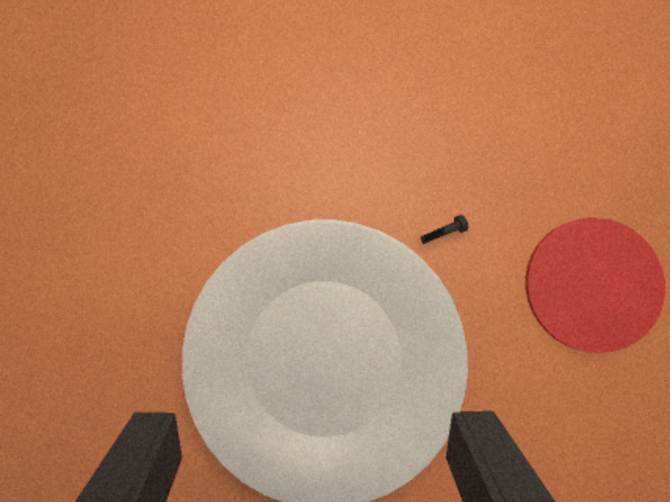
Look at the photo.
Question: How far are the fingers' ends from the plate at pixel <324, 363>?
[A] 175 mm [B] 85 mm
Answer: [A]

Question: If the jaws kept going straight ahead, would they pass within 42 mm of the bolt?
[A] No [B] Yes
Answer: [A]

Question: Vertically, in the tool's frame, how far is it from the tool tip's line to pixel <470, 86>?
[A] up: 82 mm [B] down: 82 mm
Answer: [A]

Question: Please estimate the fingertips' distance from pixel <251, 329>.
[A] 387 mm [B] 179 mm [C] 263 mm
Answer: [B]

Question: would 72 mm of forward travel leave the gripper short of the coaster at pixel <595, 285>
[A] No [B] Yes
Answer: [B]

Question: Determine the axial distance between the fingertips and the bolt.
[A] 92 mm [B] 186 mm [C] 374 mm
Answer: [B]

